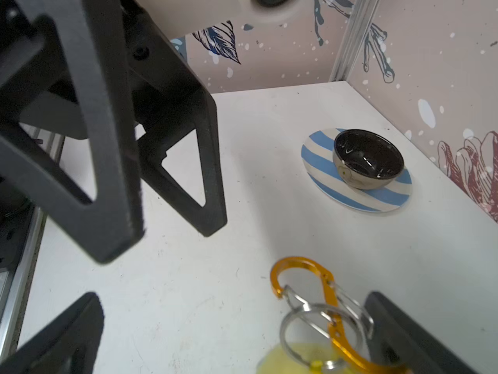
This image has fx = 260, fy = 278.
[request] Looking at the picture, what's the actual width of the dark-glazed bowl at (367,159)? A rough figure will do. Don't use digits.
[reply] Twelve centimetres.
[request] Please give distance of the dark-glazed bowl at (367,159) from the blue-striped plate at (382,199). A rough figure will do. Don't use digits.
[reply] Seven centimetres.
